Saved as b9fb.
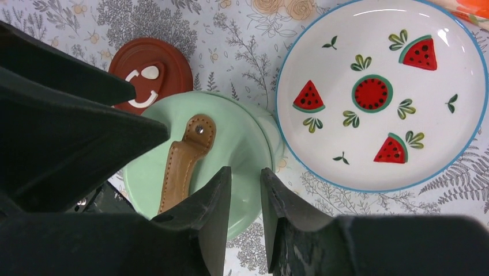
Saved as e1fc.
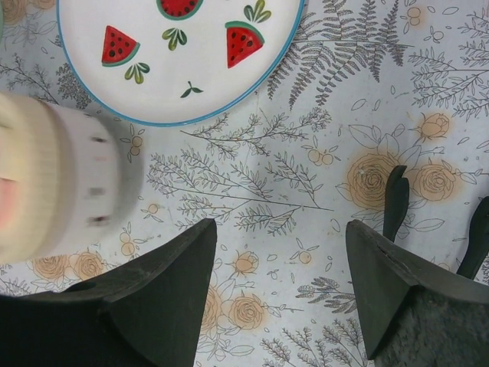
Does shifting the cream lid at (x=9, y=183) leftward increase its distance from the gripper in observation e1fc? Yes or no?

Yes.

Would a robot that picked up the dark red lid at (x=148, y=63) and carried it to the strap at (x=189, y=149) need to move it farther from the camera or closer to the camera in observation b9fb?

Closer.

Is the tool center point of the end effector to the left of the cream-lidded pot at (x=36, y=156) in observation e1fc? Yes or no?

No.

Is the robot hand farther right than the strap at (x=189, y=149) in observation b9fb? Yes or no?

Yes.

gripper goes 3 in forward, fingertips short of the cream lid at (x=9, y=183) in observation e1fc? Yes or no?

No.

